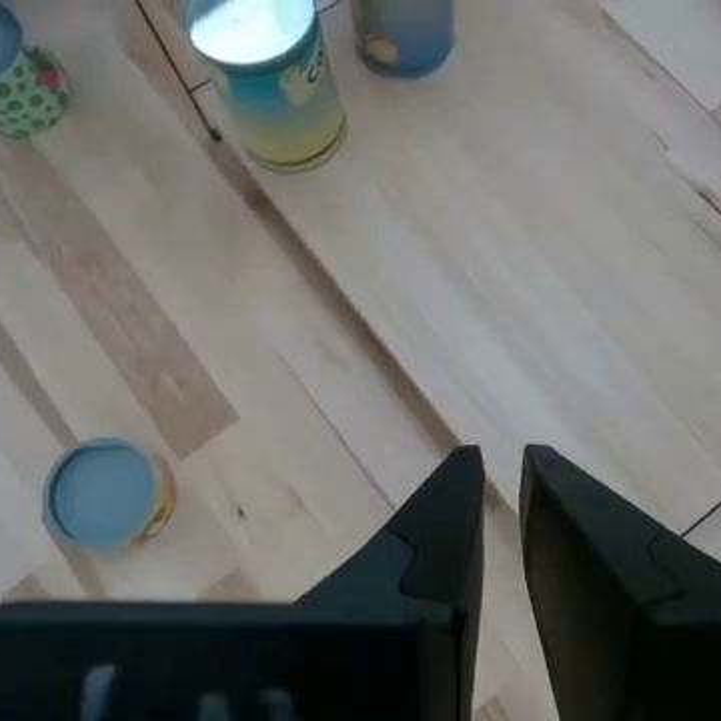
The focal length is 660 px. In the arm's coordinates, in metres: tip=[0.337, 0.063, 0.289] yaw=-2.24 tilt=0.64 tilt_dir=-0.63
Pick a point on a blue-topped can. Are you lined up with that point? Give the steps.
Blue-topped can: at (403, 29)
Spot straight below the gripper: (471, 531)
Gap right in the picture ≈ -0.040 m
Gap up in the picture ≈ 0.289 m
Picture right, in the arm's axes = (cos(yaw), sin(yaw)) = (cos(-2.24), sin(-2.24)) = (-0.620, -0.784)
Picture up, in the arm's axes = (-sin(yaw), cos(yaw)) = (0.784, -0.620)
Move = gap right × picture right + gap up × picture up = -0.040 × (-0.620, -0.784) + 0.289 × (0.784, -0.620) = (0.251, -0.148) m
Target = tip + move = (0.337, 0.063) + (0.251, -0.148) = (0.588, -0.085) m
Length of the move = √(0.251² + (-0.148)²) = 0.291 m
Lined up (within 0.02 m)? 0.291 ≥ 0.02, so no
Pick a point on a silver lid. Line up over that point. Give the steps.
Silver lid: at (243, 31)
Spot straight below the gripper: (471, 531)
Gap right in the picture ≈ -0.116 m
Gap up in the picture ≈ 0.238 m
Picture right, in the arm's axes = (cos(yaw), sin(yaw)) = (cos(-2.24), sin(-2.24)) = (-0.620, -0.784)
Picture up, in the arm's axes = (-sin(yaw), cos(yaw)) = (0.784, -0.620)
Move = gap right × picture right + gap up × picture up = -0.116 × (-0.620, -0.784) + 0.238 × (0.784, -0.620) = (0.259, -0.057) m
Target = tip + move = (0.337, 0.063) + (0.259, -0.057) = (0.596, 0.006) m
Length of the move = √(0.259² + (-0.057)²) = 0.265 m
Lined up before the move (within 0.02 m)? 0.265 ≥ 0.02, so no
